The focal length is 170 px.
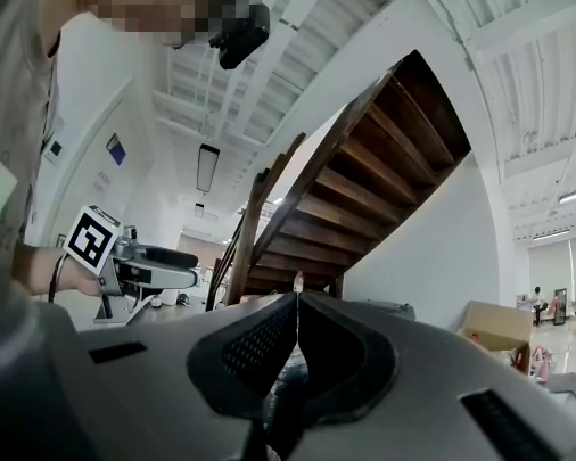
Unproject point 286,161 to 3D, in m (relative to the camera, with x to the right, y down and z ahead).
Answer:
(-0.019, -0.596, 1.399)

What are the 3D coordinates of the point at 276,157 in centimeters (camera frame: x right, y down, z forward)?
(-12.4, -71.7, 159.8)

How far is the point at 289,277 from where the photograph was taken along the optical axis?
2186mm

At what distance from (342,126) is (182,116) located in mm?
1523

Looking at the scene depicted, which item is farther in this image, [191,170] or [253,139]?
[191,170]

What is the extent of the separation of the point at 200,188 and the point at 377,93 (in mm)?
2554

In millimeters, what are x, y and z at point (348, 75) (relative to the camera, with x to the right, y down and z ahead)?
(328, -845, 688)

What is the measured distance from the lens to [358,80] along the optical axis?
0.70 m

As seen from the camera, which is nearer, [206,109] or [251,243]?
[206,109]

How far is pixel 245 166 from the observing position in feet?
7.45

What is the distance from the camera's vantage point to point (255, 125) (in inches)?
59.58

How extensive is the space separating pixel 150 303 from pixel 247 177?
3412mm

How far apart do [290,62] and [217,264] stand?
11.566 feet

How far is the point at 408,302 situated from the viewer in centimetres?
142.3

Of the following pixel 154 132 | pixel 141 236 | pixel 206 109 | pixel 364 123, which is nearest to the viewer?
pixel 364 123

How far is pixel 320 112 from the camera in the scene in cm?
98.3

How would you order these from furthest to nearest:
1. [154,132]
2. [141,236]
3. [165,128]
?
[141,236] → [165,128] → [154,132]

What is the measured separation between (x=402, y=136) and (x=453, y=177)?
2.538ft

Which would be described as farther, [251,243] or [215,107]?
[251,243]

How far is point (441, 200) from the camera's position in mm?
1266

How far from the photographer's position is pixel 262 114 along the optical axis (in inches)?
53.80

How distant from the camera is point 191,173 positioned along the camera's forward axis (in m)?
2.69

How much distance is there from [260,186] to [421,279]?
1958 millimetres
